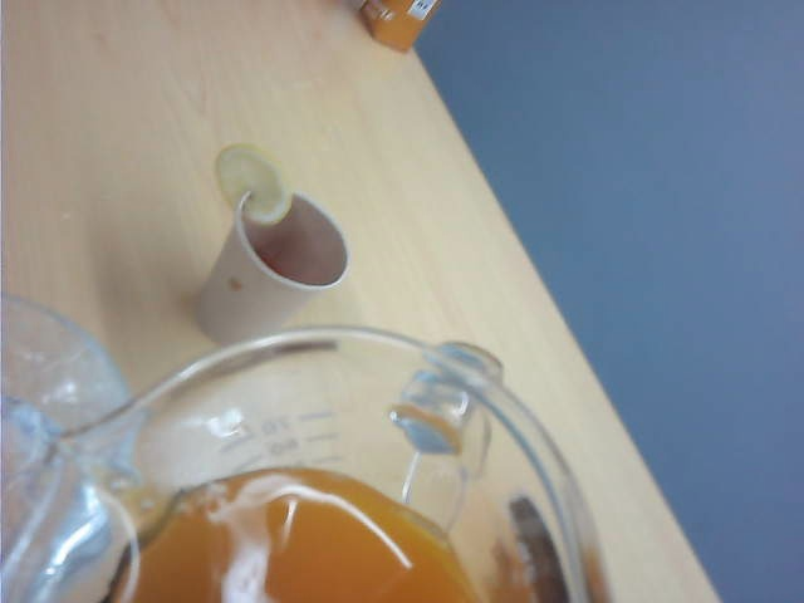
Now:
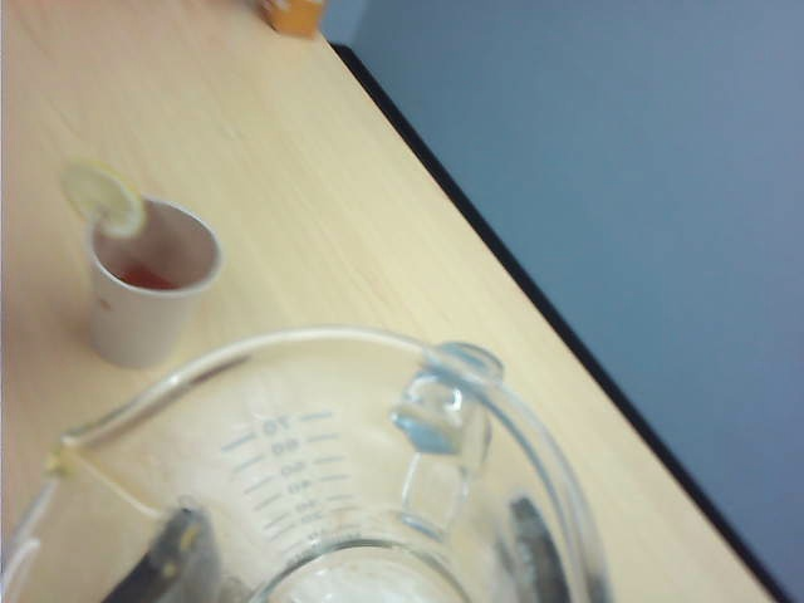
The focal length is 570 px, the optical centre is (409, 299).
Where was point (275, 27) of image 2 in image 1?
[375, 34]
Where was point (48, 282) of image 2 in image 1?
[162, 247]
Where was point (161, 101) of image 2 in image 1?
[270, 87]
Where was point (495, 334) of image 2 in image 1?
[546, 373]
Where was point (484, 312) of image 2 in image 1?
[538, 349]
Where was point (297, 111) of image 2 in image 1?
[386, 120]
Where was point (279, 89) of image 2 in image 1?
[372, 96]
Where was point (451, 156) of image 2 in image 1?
hidden
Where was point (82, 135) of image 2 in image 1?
[199, 108]
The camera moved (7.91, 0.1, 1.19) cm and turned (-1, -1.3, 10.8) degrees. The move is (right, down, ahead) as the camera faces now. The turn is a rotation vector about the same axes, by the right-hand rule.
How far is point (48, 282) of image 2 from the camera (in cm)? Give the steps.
In image 1: (162, 247)
Lens distortion: small
With the camera's turn undone = (162, 247) rotated by (1, 1.3, -10.8) degrees = (171, 283)
Parallax in x = 171 - 48 = 123 px
Pixels from centre = 171 - 409 = -238 px
Depth = (focal length × move right - pixels from centre × move ahead) / parallax = (570 × 7.91 - (-238) × 1.19) / 123 = (4508.7 - (-283.22)) / 123 = 4791.92 / 123 = 39.0 cm
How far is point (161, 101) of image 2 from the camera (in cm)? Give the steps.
In image 1: (270, 87)
Lens distortion: small
With the camera's turn undone = (270, 87) rotated by (1, 1.3, -10.8) degrees = (245, 106)
Parallax in x = 245 - 161 = 84 px
Pixels from centre = 245 - 409 = -164 px
Depth = (focal length × move right - pixels from centre × move ahead) / parallax = (570 × 7.91 - (-164) × 1.19) / 84 = (4508.7 - (-195.16)) / 84 = 4703.86 / 84 = 56.0 cm
